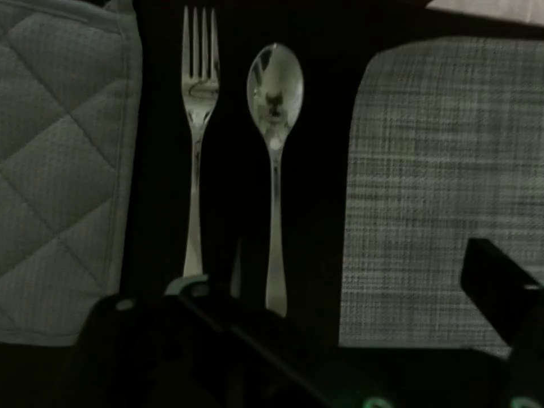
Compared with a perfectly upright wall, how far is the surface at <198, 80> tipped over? ~86°.
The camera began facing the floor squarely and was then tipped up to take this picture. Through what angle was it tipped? ~10°.
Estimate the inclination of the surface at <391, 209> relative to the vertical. ~90°.
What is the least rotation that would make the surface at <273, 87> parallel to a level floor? ~3°.
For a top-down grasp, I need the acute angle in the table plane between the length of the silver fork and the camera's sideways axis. ~89°.
